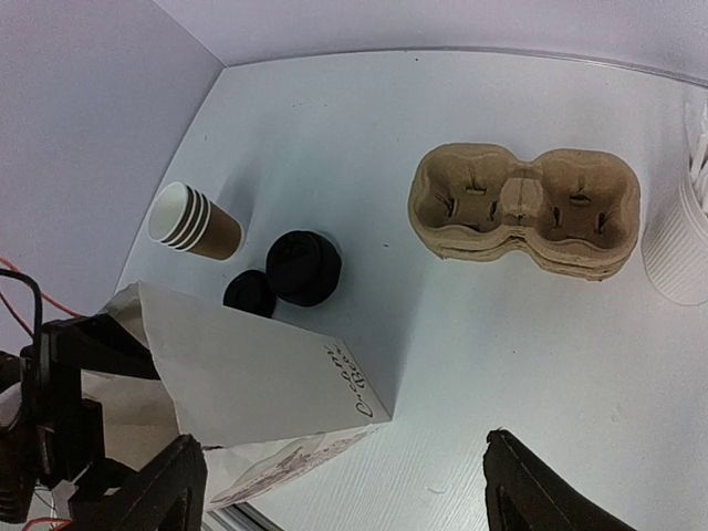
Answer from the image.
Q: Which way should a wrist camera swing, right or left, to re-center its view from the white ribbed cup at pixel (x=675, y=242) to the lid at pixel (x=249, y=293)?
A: left
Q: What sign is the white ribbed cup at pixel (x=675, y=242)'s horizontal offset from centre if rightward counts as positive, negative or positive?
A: positive
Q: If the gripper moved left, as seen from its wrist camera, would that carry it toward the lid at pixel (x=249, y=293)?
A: yes
